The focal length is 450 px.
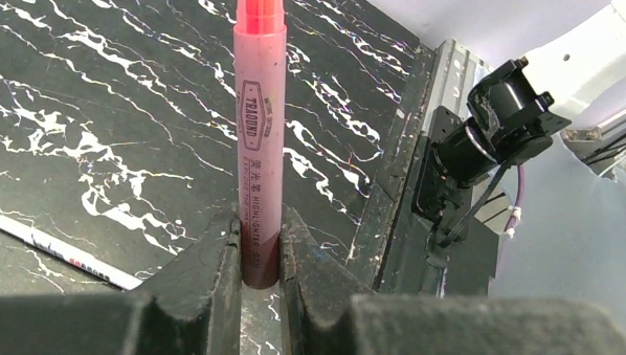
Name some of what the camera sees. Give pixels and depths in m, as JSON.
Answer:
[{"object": "pink pen", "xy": [261, 113], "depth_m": 0.098}]

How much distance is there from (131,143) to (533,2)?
2.019 feet

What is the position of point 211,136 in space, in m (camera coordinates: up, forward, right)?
(0.038, 0.412, -0.094)

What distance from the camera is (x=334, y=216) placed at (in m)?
0.440

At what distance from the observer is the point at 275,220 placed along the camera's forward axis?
0.118m

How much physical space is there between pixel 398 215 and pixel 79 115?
1.063ft

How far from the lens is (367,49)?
632 mm

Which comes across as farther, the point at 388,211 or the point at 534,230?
the point at 534,230

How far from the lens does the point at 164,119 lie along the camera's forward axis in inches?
15.56

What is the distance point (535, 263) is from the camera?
561 mm

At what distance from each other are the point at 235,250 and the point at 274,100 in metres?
0.035

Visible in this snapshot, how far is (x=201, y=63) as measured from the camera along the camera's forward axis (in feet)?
1.493

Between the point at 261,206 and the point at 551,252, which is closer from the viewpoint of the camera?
the point at 261,206

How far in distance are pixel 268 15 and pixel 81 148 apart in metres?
0.307

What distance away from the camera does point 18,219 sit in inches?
11.42

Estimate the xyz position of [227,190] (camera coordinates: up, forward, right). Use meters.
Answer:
(-0.011, 0.392, -0.075)

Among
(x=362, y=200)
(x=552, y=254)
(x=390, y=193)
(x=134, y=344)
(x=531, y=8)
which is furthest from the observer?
(x=531, y=8)

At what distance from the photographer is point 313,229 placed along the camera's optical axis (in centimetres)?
41.8
